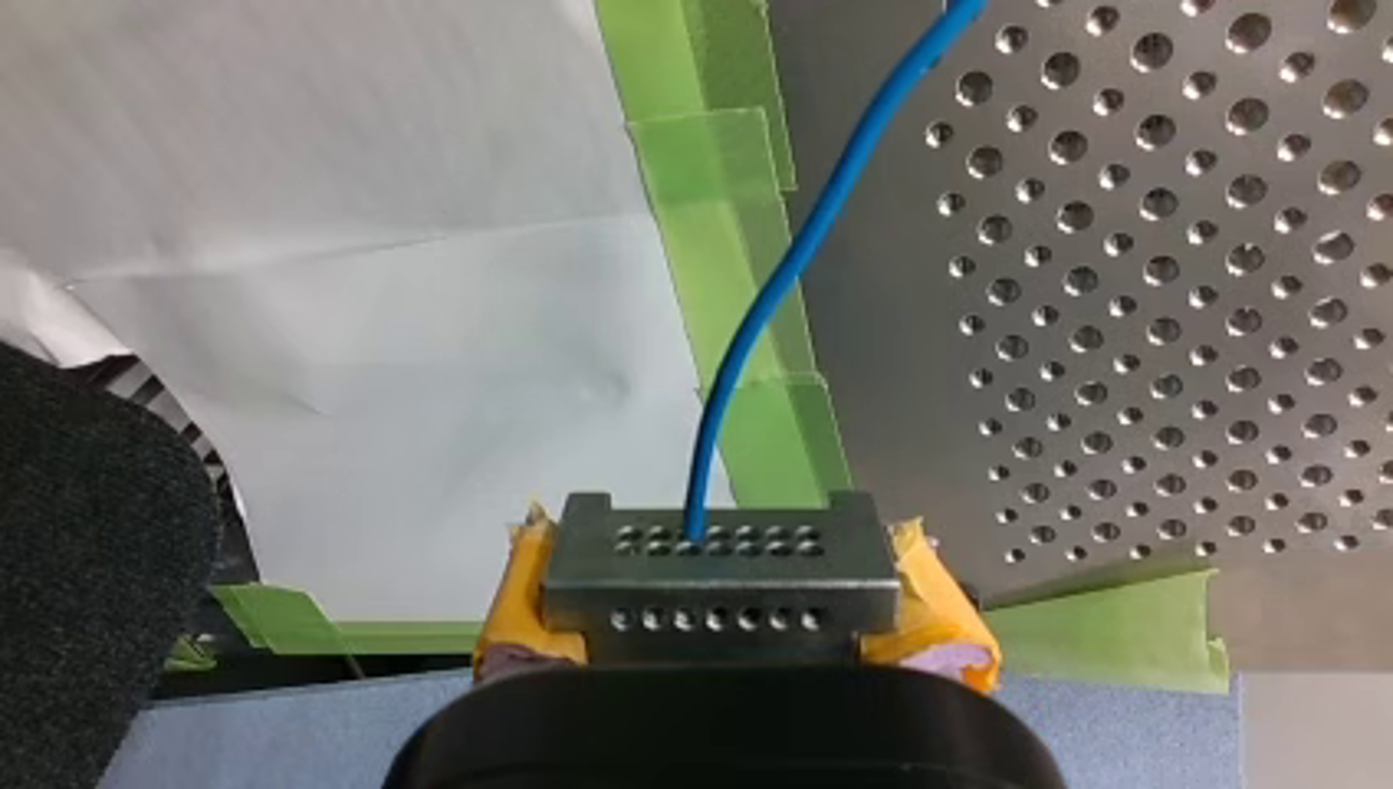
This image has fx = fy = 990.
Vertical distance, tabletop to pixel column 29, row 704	11cm
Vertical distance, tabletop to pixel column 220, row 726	3cm
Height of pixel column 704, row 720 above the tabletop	21cm
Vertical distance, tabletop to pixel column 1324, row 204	0cm
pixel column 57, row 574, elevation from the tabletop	6cm
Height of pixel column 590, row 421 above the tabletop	0cm
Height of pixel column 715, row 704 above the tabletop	21cm
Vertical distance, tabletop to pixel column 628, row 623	18cm
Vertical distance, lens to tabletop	25cm
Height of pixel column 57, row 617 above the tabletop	7cm
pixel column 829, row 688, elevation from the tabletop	20cm
